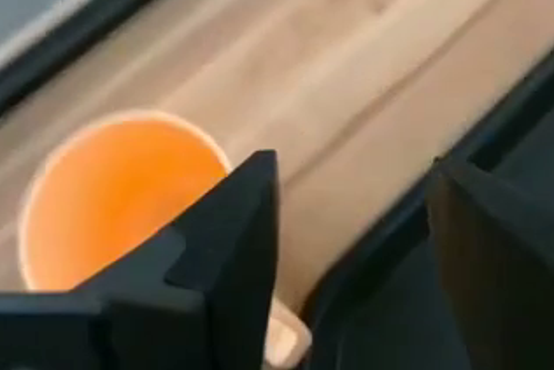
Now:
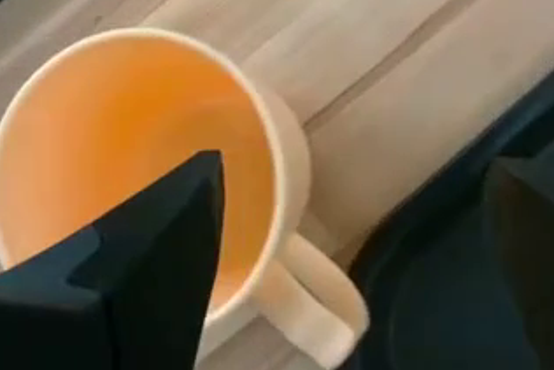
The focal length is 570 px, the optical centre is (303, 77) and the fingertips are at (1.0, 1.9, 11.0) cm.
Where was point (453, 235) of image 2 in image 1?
[381, 282]
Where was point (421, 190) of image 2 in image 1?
[355, 247]
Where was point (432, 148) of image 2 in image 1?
[362, 216]
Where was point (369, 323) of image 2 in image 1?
[312, 341]
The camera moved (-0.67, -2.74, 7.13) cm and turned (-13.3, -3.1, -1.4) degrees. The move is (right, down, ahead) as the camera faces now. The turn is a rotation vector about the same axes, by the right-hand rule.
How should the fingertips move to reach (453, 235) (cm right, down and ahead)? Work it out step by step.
Same point in image 1: (381, 282)
Lens distortion: small
With the camera's turn undone = (381, 282) rotated by (13.3, 3.1, 1.4) degrees = (404, 145)
Disparity in y = 145 - 235 = -90 px
Pixels from centre = 145 - 77 = 68 px
Depth = (focal length × move down - pixels from centre × move ahead) / disparity = (570 × (-2.74) - 68 × 7.13) / (-90) = (-1561.8 - 484.84) / (-90) = -2046.64 / (-90) = 22.7 cm
Right of the camera = (x - centre x) × depth / focal length = (453 - 303) × 22.7 / 570 = 6.0 cm
Down from the camera = (y - centre y) × depth / focal length = (235 - 77) × 22.7 / 570 = 6.3 cm
From the fingertips = (right, down, depth) - fingertips = (6.0, 6.3, 22.7) - (1.0, 1.9, 11.0) = (5.0, 4.4, 11.7) cm
Between the fingers? no
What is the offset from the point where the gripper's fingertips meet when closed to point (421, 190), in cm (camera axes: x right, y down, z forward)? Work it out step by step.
Same point in image 1: (355, 247)
Lens distortion: small
With the camera's turn undone = (355, 247) rotated by (13.3, 3.1, 1.4) degrees = (381, 112)
Disparity in y = 112 - 190 = -78 px
Pixels from centre = 112 - 77 = 35 px
Depth = (focal length × move down - pixels from centre × move ahead) / disparity = (570 × (-2.74) - 35 × 7.13) / (-78) = (-1561.8 - 249.55) / (-78) = -1811.35 / (-78) = 23.2 cm
Right of the camera = (x - centre x) × depth / focal length = (421 - 303) × 23.2 / 570 = 4.8 cm
Down from the camera = (y - centre y) × depth / focal length = (190 - 77) × 23.2 / 570 = 4.6 cm
From the fingertips = (right, down, depth) - fingertips = (4.8, 4.6, 23.2) - (1.0, 1.9, 11.0) = (3.8, 2.7, 12.2) cm
Between the fingers? no
